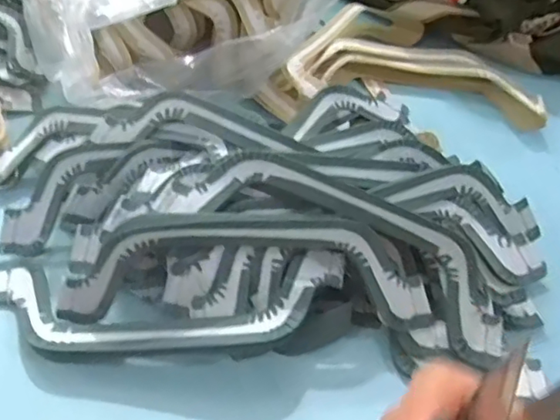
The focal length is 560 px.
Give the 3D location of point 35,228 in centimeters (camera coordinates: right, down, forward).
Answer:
(-19.9, 1.5, 44.3)

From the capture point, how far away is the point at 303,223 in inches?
16.31

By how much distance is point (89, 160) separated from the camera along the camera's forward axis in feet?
1.480

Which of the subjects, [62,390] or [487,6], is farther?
[487,6]

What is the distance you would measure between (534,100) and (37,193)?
509 millimetres

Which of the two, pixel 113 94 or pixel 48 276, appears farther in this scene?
pixel 113 94

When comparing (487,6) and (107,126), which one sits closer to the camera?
(107,126)

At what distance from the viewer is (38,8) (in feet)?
1.672

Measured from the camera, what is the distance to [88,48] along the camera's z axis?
449 millimetres

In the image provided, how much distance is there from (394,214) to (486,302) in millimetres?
97

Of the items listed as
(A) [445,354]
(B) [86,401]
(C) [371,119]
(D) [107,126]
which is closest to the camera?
(B) [86,401]

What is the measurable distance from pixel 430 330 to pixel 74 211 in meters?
0.293

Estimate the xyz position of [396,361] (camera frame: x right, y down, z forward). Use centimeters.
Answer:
(8.3, 10.9, 43.0)

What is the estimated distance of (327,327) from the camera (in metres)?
0.432

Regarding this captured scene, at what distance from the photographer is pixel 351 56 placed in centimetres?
63.6

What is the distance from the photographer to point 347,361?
0.426 meters

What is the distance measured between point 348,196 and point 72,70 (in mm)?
248

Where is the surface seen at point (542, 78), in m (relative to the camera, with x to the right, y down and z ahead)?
(0.296, -0.151, 0.653)

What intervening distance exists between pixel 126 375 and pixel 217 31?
0.352 m

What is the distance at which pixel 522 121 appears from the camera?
0.612m

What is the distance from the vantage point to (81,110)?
19.07 inches

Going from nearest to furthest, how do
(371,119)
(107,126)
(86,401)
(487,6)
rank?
1. (86,401)
2. (107,126)
3. (371,119)
4. (487,6)

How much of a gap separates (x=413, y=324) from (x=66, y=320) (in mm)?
256
